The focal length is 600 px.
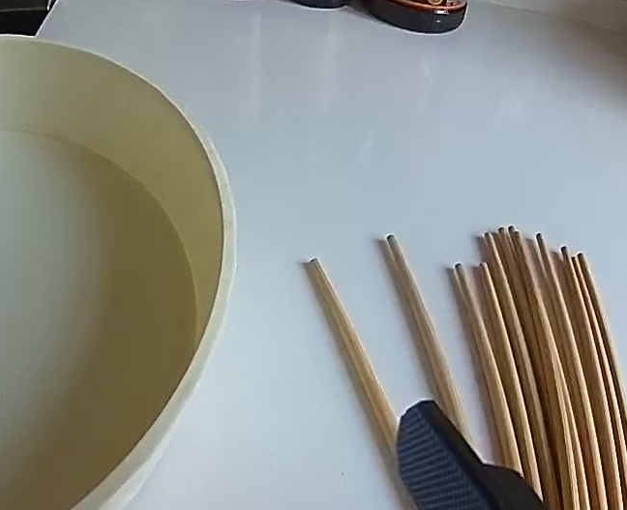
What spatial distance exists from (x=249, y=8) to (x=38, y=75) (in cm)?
25.4

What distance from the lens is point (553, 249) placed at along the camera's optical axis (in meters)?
0.338

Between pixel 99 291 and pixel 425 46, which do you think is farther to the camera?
pixel 425 46

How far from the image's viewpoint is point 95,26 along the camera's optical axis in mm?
433

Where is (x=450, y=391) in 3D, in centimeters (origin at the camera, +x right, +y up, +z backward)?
(6.5, -6.1, -26.3)

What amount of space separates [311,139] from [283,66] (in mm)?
88

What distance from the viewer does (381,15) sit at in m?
0.491

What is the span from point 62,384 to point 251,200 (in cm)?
15.2

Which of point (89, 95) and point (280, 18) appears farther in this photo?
point (280, 18)

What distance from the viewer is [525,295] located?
305mm

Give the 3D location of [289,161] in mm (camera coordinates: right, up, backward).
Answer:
(-13, 56, -352)

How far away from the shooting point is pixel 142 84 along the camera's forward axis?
248mm

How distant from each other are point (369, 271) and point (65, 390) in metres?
0.162

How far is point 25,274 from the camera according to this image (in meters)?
0.240

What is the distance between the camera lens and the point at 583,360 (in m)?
0.289

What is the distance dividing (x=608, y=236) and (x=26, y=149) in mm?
358

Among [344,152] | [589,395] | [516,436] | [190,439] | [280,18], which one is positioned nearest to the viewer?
[190,439]

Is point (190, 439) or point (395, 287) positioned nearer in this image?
point (190, 439)

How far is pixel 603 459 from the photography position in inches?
9.89

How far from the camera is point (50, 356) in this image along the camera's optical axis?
216 millimetres

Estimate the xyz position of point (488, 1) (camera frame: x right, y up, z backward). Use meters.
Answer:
(0.197, 0.258, -0.569)

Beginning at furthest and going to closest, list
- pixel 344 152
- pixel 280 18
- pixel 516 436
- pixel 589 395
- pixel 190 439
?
pixel 280 18 > pixel 344 152 > pixel 589 395 > pixel 516 436 > pixel 190 439

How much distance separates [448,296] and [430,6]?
11.31 inches
